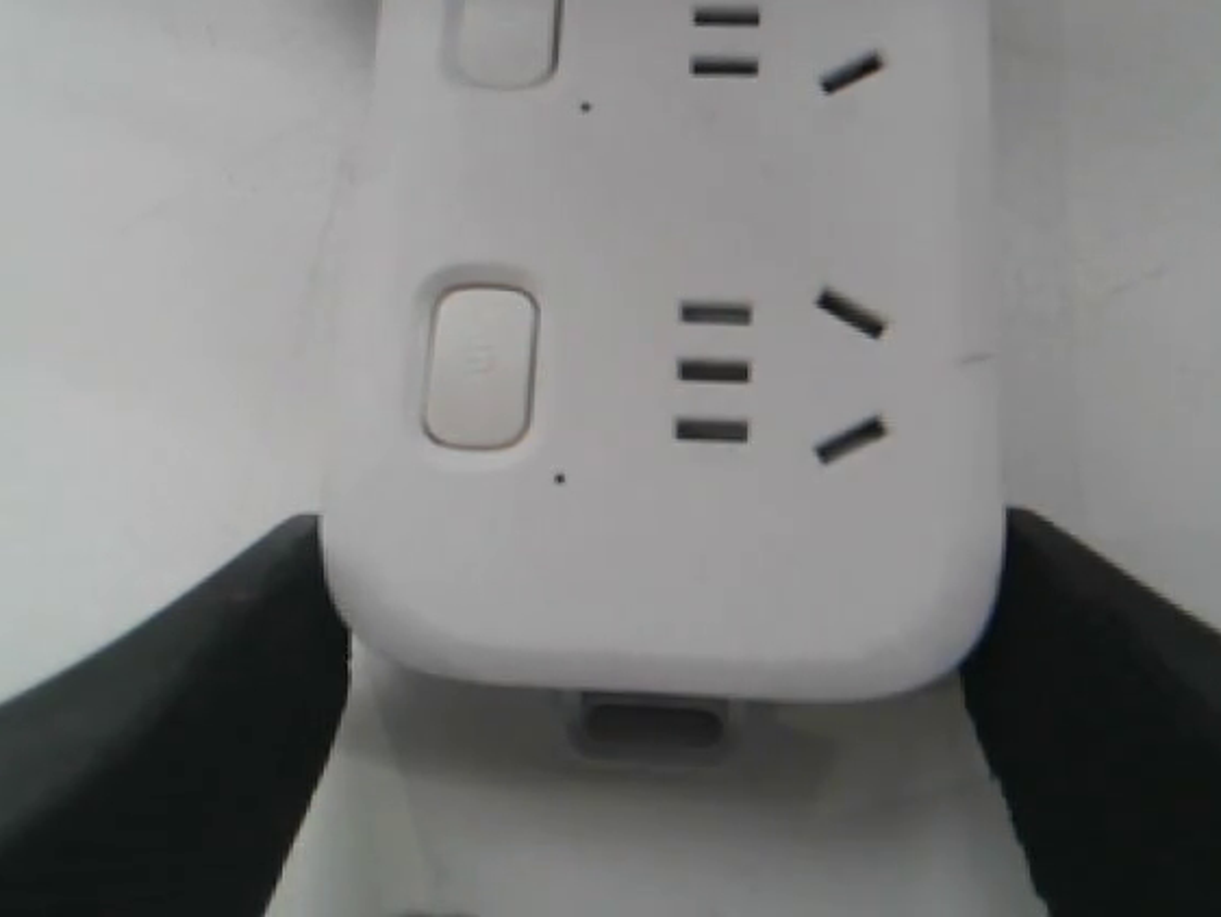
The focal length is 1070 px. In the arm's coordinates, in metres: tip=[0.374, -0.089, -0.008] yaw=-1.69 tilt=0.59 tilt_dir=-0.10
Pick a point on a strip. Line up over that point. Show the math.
Strip: at (655, 526)
Where the gripper would land: (664, 632)
Offset right in the image ≈ -0.001 m
Offset up in the image ≈ 0.010 m
Image right, in the arm's axes = (cos(yaw), sin(yaw)) = (cos(-1.69), sin(-1.69)) = (-0.119, -0.993)
Image up, in the arm's axes = (-sin(yaw), cos(yaw)) = (0.993, -0.119)
Move = offset right * image right + offset up * image up = -0.001 * (-0.119, -0.993) + 0.010 * (0.993, -0.119) = (0.010, 0.000) m
Target = tip + move = (0.374, -0.089) + (0.010, 0.000) = (0.384, -0.089) m
Distance to move = sqrt(0.010^2 + 0.000^2) = 0.010 m
Lined up to begin with (within 0.02 m)? 0.010 < 0.02, so yes
